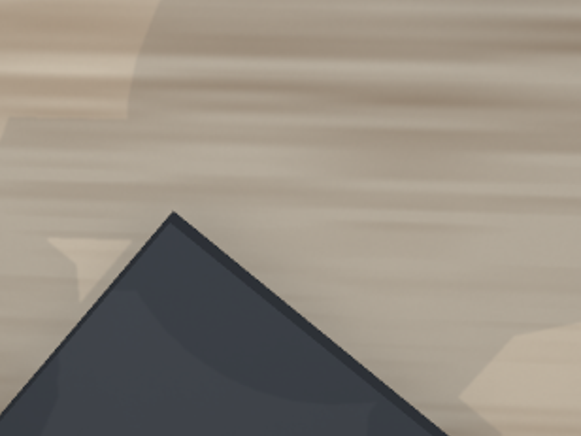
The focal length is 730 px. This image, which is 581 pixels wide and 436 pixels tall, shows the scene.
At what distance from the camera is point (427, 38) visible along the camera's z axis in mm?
123

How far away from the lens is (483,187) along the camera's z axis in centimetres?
13.0

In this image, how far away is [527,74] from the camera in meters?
0.125

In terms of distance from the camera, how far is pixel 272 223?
0.128 m

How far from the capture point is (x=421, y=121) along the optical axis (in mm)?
126

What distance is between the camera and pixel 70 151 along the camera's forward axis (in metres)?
0.122
